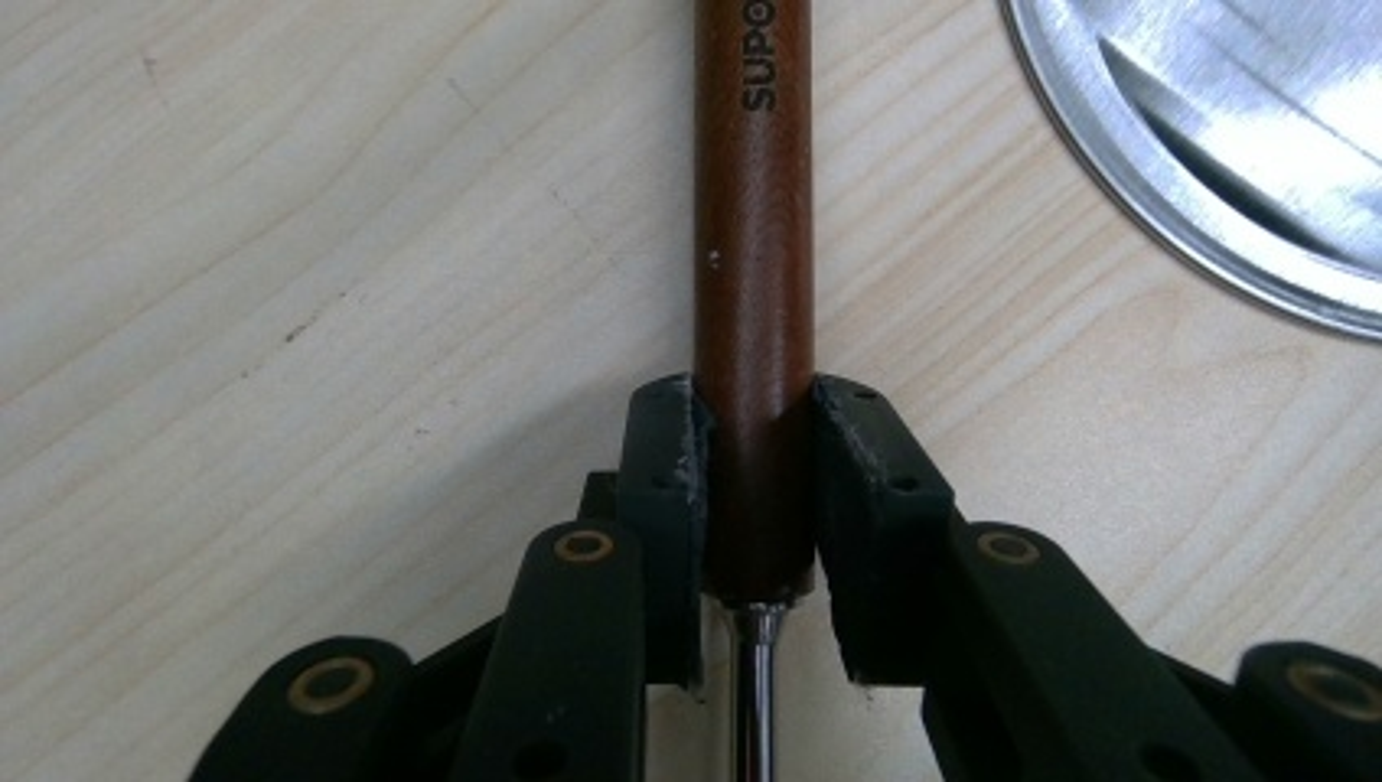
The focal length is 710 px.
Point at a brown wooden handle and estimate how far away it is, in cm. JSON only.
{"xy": [754, 369], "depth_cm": 8.8}
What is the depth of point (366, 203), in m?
0.115
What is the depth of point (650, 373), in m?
0.114
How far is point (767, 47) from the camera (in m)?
0.091
